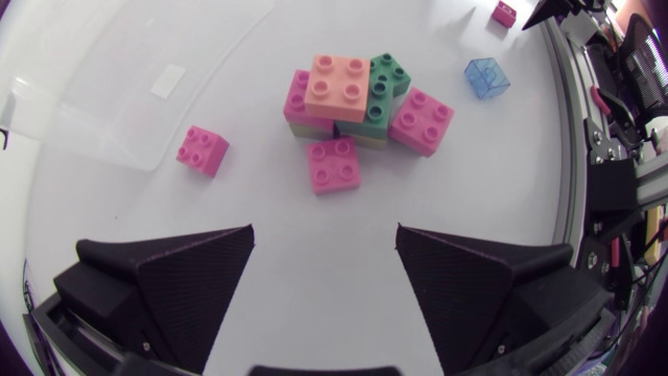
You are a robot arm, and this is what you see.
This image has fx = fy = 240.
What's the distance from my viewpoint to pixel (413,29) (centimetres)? 20.0 centimetres
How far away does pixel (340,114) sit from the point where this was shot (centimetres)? 12.3 centimetres
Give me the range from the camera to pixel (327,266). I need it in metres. 0.152 metres
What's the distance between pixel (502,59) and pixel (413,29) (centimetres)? 10.9 centimetres
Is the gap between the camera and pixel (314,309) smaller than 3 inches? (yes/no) No
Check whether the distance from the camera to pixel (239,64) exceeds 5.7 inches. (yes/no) Yes
